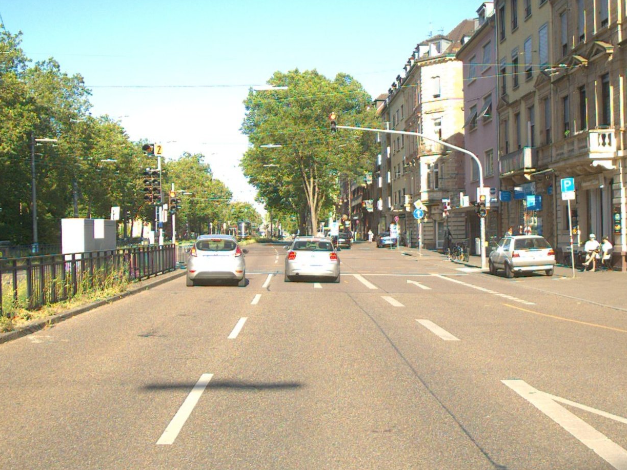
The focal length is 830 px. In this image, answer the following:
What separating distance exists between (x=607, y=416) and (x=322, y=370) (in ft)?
10.8

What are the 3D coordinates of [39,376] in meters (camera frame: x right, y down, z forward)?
(-2.93, 1.44, 8.91)

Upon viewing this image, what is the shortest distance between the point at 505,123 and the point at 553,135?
359 inches

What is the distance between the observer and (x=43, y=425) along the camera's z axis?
666cm

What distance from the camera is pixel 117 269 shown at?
66.4 feet

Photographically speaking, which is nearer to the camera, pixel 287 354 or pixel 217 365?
pixel 217 365

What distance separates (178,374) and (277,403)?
1.69 metres

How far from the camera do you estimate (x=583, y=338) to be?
12.7 meters

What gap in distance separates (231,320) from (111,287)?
19.4ft

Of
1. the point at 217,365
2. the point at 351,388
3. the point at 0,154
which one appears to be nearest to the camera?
the point at 351,388

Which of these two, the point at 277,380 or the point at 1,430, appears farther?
the point at 277,380

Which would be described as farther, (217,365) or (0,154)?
(0,154)

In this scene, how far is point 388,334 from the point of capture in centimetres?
1270

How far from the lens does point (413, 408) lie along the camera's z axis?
7.43m

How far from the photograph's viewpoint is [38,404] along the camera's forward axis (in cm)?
751

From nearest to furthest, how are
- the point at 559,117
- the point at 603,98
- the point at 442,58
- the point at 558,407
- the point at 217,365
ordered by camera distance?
the point at 558,407
the point at 217,365
the point at 603,98
the point at 559,117
the point at 442,58

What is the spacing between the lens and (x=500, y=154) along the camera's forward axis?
4653cm

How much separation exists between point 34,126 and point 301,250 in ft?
175

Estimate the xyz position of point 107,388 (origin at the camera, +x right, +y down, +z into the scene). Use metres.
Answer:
(-2.04, 1.46, 8.26)

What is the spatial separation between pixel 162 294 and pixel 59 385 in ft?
38.7

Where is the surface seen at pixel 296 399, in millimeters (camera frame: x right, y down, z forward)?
(-159, 1466, 7746)

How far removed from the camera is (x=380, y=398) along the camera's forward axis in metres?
7.81

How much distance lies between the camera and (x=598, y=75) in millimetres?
31222
